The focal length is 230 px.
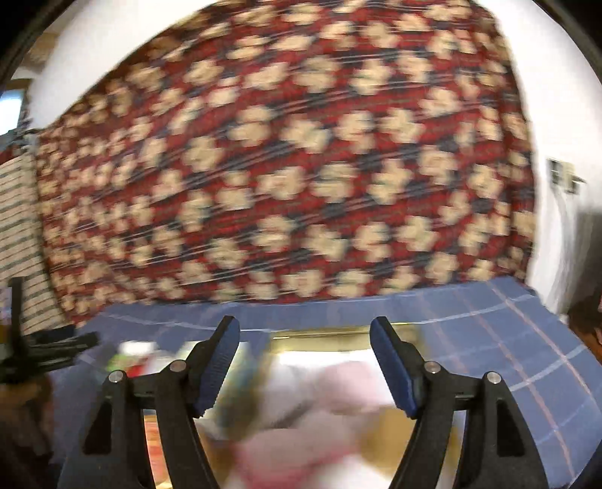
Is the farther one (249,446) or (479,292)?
(479,292)

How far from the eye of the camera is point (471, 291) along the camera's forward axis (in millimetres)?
393

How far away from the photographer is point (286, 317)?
435mm

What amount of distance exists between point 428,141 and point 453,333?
1.127ft

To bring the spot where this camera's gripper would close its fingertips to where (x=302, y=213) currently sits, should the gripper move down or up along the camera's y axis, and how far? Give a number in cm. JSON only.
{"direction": "up", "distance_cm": 12.1}

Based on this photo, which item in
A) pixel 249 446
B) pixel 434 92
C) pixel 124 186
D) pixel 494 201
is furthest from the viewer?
pixel 124 186

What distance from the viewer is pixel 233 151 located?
0.38 meters

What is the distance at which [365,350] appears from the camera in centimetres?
30.6

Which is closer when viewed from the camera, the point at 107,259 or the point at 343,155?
the point at 343,155

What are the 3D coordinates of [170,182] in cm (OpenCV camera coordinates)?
(-27.6, -15.9, 40.3)

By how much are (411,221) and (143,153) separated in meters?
0.60

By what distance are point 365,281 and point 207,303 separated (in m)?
0.37

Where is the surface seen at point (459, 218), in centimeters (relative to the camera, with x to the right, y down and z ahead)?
(31.8, -8.2, 38.9)

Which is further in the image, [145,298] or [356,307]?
[145,298]

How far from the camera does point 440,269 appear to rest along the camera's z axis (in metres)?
0.43

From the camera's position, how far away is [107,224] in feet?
1.49

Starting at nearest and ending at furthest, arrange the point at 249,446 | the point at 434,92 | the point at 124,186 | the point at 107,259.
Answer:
1. the point at 249,446
2. the point at 434,92
3. the point at 124,186
4. the point at 107,259

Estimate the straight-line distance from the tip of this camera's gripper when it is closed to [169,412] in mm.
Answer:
91

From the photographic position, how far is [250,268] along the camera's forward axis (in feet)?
1.55

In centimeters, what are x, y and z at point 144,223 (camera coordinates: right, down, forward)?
(-37.1, -8.3, 44.1)

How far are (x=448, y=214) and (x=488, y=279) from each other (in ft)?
0.65

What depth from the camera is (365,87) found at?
328 millimetres

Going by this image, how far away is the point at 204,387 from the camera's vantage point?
67 millimetres

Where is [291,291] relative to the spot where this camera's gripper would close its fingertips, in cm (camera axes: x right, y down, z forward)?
(-2.7, 3.2, 36.2)

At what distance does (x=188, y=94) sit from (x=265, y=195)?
0.979 ft

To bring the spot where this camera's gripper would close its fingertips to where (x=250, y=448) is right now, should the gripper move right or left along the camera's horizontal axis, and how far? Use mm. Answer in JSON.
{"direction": "left", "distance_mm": 47}

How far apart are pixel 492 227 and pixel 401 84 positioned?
1.165 ft
